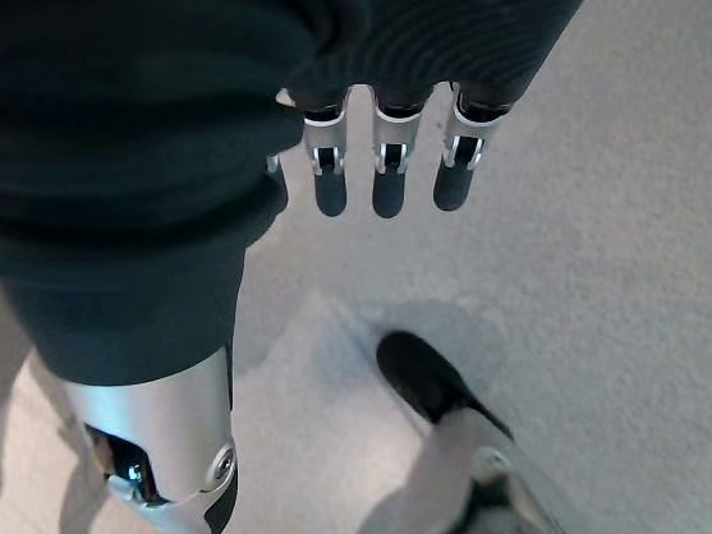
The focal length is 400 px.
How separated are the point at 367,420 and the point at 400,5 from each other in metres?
0.492

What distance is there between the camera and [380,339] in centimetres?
51.3

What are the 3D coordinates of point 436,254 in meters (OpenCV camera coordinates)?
(0.102, -0.015, 0.517)

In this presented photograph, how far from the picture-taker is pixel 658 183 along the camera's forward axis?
0.487 meters

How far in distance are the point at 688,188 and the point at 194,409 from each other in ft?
1.922

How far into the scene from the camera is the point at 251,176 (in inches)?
2.79

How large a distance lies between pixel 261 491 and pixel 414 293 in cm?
33.0

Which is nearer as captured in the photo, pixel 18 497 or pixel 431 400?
pixel 431 400

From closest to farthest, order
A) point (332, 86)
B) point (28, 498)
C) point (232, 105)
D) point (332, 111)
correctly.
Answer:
point (232, 105), point (332, 86), point (332, 111), point (28, 498)

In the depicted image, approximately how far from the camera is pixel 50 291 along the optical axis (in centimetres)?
6.4

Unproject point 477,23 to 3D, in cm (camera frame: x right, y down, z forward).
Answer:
(2.3, -4.6, 8.0)

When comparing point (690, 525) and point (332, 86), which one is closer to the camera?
point (332, 86)

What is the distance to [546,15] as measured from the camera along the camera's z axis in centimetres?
8.1

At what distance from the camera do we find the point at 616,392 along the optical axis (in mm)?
464

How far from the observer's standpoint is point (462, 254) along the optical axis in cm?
51.1

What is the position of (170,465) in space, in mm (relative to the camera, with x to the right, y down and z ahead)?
(-46, 50, 98)

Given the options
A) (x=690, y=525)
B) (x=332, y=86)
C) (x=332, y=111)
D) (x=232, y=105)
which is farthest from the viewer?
(x=690, y=525)

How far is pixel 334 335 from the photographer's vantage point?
1.722 feet

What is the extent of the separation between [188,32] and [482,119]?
0.112 meters

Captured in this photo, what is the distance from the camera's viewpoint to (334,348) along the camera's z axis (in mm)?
523

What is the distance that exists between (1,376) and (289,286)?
0.470 metres

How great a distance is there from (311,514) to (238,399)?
0.175 m

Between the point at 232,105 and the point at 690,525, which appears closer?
the point at 232,105
